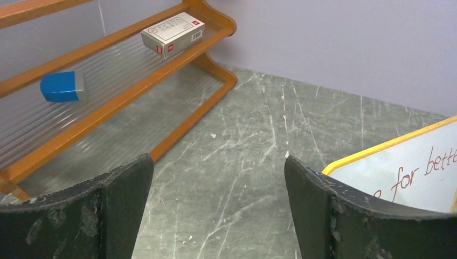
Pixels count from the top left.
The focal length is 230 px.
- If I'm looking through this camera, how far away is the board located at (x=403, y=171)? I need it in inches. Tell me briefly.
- That's 12.2 in.
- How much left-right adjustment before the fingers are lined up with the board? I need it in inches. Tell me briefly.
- Estimate: 9.5 in to the right.
